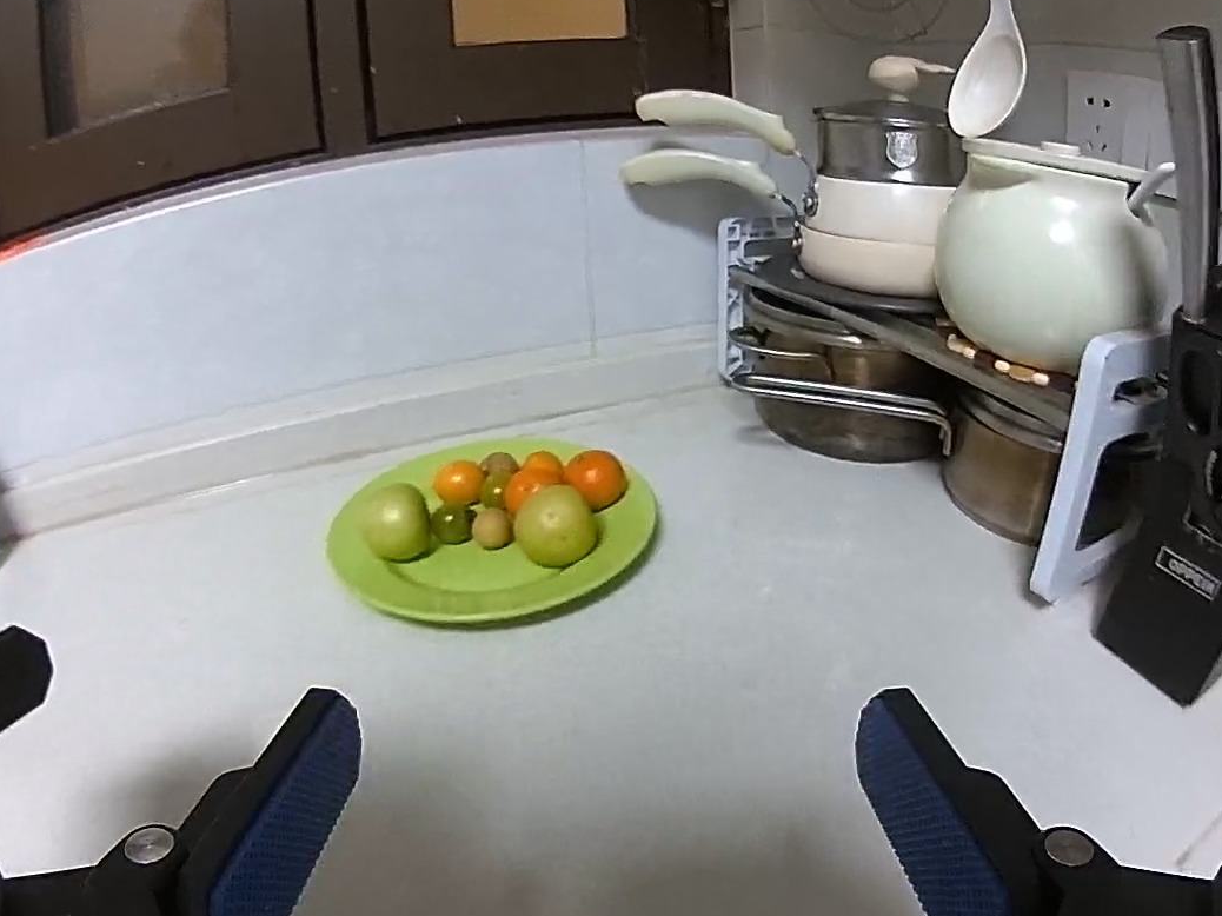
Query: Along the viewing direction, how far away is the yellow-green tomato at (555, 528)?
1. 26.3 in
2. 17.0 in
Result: 2
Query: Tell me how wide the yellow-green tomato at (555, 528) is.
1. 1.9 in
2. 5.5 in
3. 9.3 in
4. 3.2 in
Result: 1
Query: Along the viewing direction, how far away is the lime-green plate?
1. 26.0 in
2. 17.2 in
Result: 2
